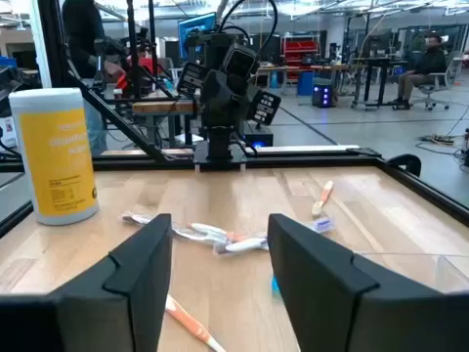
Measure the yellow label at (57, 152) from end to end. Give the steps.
Physical span ≈ 16.3 cm
Opposite edges: (51, 113), (67, 214)
Span in the image = √((67 − 51)² + (214 − 113)²) = 102 px
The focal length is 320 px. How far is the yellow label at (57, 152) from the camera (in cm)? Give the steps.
Depth = focal length × physical span / span in the image = 320 × 16.3 / 102 = 51.1 cm
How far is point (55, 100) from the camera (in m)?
0.465
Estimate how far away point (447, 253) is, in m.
0.408
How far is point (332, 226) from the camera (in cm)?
48.4
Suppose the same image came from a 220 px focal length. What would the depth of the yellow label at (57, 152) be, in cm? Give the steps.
Depth = focal length × physical span / span in the image = 220 × 16.3 / 102 = 35.2 cm
